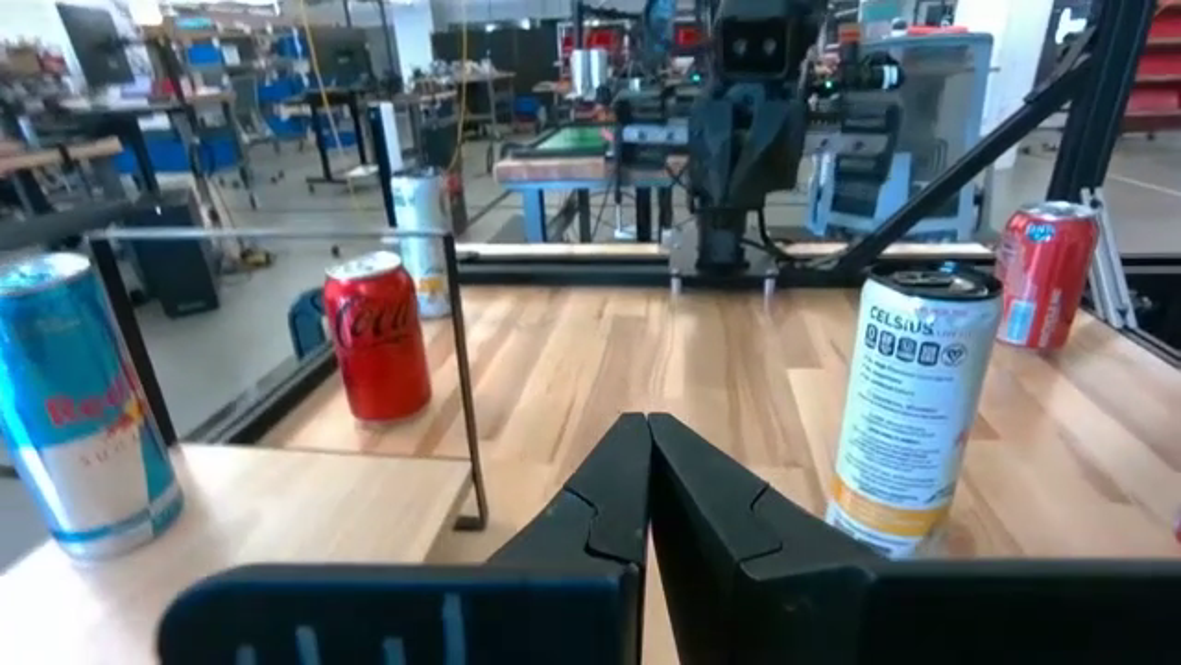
> how wide would u say the red can at pixel (371, 303) is
A. 0.26 m
B. 0.10 m
C. 0.16 m
D. 0.06 m
D
> Which one is less deep in the scene, the red can at pixel (371, 303) or the white can at pixel (929, 322)?
A. the white can
B. the red can
A
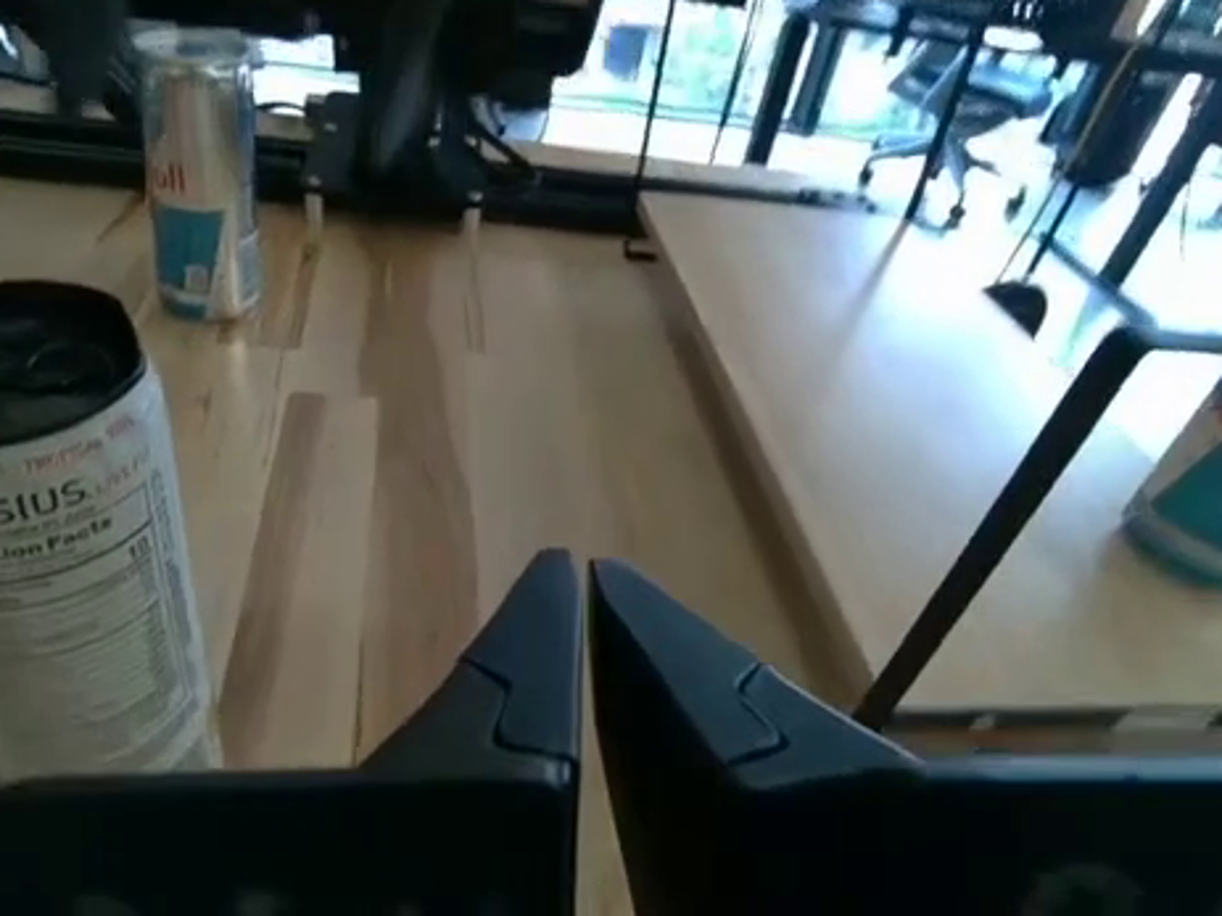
> how wide would u say the slim blue-and-silver can at pixel (196, 59) is
A rough figure will do.
0.05 m
